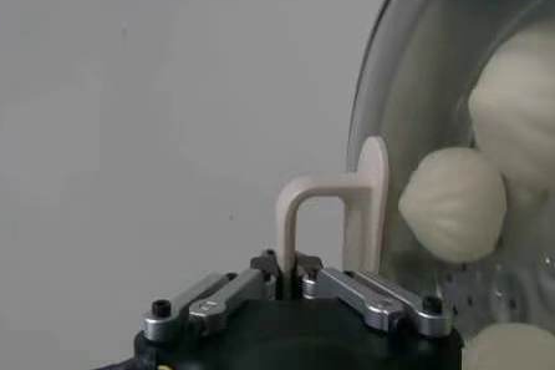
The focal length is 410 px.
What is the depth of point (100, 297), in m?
0.546
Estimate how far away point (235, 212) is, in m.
0.535
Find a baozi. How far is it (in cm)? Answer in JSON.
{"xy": [453, 206], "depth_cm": 24.5}
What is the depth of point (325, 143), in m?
0.524
